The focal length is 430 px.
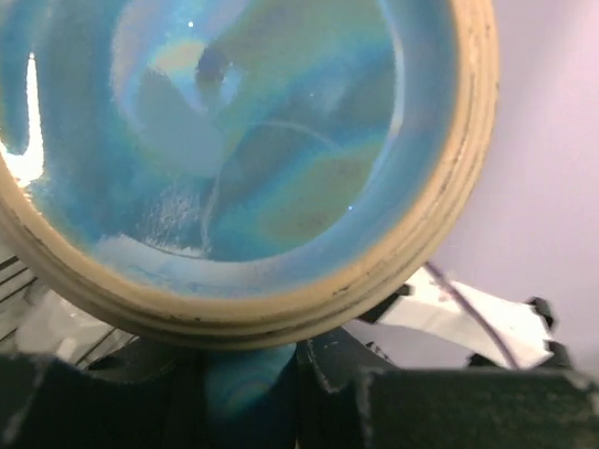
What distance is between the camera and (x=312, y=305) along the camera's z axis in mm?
64

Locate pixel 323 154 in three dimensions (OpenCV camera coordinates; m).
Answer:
(0.004, -0.010, 0.064)

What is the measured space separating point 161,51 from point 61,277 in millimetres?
37

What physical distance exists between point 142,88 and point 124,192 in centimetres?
1.6

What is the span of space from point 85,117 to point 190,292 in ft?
0.10

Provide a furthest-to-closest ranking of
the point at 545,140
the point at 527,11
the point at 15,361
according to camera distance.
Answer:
the point at 545,140, the point at 527,11, the point at 15,361

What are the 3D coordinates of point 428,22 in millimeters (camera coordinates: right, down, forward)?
(18, -28, 62)

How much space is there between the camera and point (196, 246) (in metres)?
0.06

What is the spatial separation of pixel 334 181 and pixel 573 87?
0.76 metres

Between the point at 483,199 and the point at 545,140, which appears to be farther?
the point at 483,199

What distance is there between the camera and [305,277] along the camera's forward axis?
6.3 centimetres

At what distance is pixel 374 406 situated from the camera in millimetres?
32

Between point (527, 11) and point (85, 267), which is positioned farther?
point (527, 11)

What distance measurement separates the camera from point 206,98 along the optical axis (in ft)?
0.21

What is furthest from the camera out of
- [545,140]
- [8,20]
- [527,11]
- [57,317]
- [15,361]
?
[545,140]

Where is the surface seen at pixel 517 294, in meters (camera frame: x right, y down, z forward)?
(0.421, 0.134, 0.848)

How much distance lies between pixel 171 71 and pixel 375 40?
31 mm

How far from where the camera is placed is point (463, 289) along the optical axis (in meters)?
0.47

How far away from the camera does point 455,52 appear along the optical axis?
6.2 centimetres

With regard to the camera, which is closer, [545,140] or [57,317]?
[57,317]

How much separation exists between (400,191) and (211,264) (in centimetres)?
3.0

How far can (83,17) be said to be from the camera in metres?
0.06

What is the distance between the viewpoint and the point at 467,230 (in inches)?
32.33
